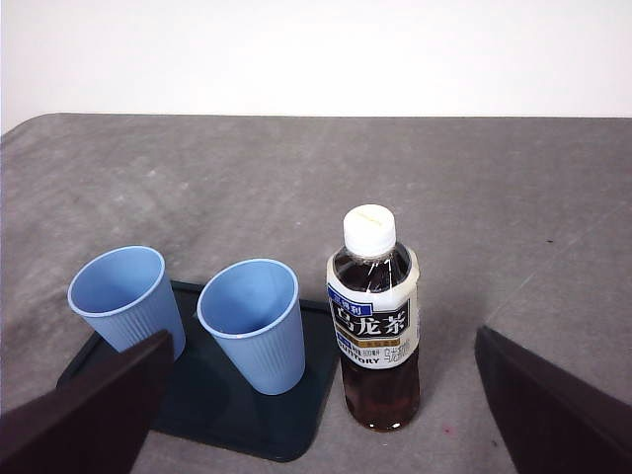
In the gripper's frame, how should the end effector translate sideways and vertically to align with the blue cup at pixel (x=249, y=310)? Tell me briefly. It's 6.9 centimeters left and 14.2 centimeters down.
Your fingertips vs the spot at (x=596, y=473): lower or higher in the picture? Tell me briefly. In the picture, the fingertips appear higher than the spot at (x=596, y=473).
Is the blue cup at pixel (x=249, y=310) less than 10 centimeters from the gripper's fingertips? no
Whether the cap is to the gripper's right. yes
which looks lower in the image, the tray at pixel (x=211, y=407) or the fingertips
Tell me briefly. The tray at pixel (x=211, y=407) is lower in the image.
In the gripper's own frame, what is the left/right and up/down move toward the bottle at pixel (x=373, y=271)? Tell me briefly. The gripper should go 3.0 centimeters right and 4.5 centimeters down.
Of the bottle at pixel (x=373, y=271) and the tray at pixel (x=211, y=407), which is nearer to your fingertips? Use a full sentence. Checking the bottle against the tray, the one nearer my gripper is the bottle.
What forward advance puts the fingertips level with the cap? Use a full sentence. The forward distance from the fingertips along the gripper's axis to the cap is 14.4 centimeters.
